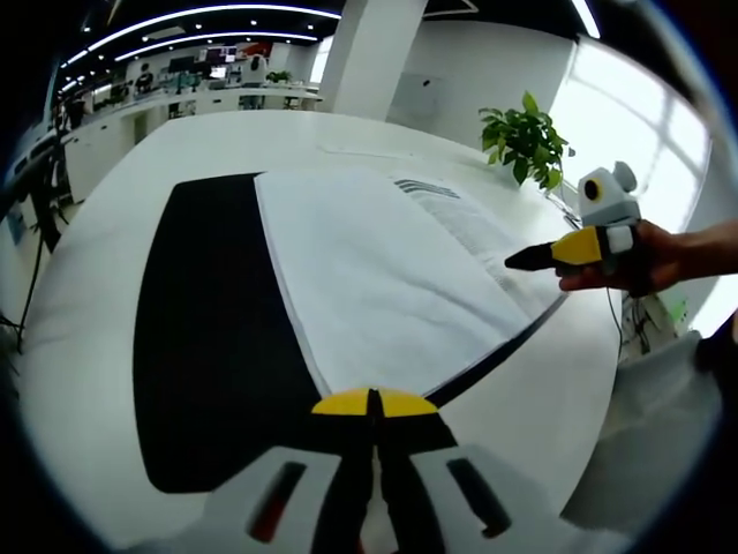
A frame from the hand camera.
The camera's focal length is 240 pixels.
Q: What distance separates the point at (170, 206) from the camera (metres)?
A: 0.190 metres
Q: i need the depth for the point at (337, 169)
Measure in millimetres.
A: 340 millimetres
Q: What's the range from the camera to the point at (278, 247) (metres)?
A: 0.186 metres
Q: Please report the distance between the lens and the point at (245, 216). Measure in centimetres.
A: 20.8 centimetres
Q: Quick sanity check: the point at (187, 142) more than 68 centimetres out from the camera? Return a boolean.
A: False
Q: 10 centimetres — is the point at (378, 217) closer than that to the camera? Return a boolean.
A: False
